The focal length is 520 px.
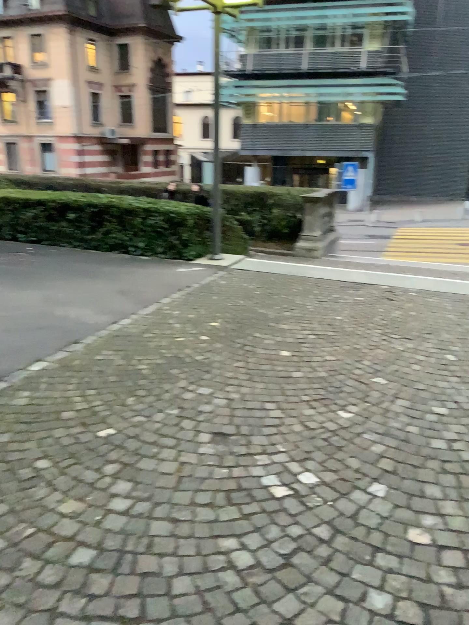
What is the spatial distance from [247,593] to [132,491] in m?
0.76

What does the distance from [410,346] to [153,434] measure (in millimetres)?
2403

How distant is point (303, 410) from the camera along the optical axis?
3191 mm

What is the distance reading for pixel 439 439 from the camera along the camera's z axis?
291 centimetres

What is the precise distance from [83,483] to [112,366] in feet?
4.56

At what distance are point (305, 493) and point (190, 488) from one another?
0.53m

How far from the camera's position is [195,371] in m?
3.71

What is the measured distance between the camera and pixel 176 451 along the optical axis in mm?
2699

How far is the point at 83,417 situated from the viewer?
9.87 feet

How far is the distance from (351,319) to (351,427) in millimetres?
2044

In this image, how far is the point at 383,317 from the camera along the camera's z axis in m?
4.99

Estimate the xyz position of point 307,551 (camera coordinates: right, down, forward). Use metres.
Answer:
(0.29, 0.97, 2.04)

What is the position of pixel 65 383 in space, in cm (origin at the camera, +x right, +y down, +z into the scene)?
(-111, 52, 344)

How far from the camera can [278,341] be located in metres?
4.32

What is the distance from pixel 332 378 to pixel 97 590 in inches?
87.5

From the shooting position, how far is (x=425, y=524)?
2.21 metres

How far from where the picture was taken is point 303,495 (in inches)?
93.7

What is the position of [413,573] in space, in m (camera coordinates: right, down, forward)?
(0.67, 1.01, 1.95)
